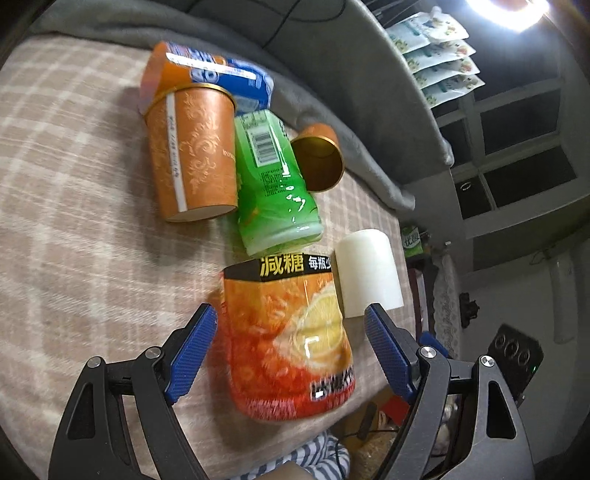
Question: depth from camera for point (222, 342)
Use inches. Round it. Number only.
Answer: 6

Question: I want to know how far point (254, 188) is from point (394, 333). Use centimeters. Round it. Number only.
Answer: 13

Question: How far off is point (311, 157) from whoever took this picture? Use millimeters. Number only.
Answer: 250

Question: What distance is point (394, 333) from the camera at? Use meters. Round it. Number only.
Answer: 0.09

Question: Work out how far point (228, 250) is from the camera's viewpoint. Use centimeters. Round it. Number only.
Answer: 18

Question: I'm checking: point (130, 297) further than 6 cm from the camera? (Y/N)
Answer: Y

